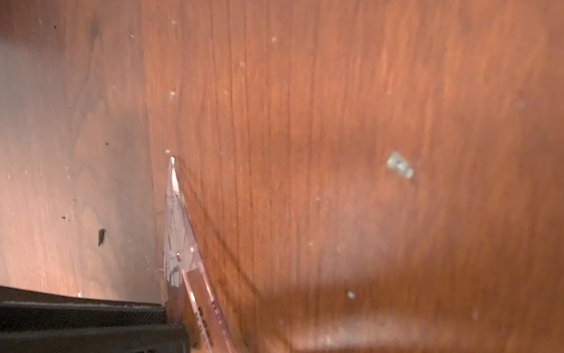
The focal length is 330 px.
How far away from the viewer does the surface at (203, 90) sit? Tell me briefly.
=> The camera is 10.1 cm from the surface at (203, 90).
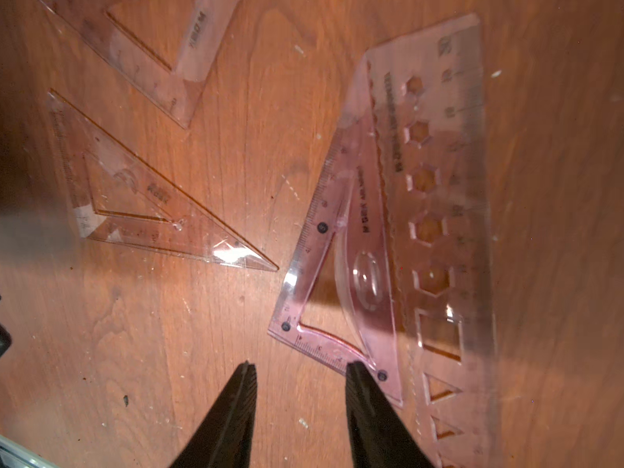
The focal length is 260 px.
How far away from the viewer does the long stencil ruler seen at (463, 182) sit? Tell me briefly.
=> The camera is 8.8 cm from the long stencil ruler seen at (463, 182).
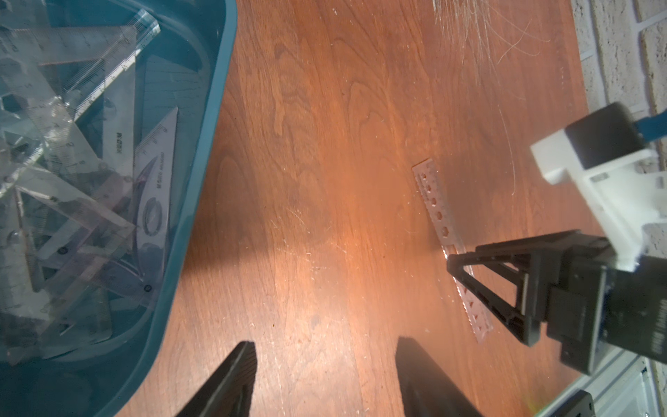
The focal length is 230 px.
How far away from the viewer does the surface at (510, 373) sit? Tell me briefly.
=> The camera is 28.8 cm from the surface at (510, 373).
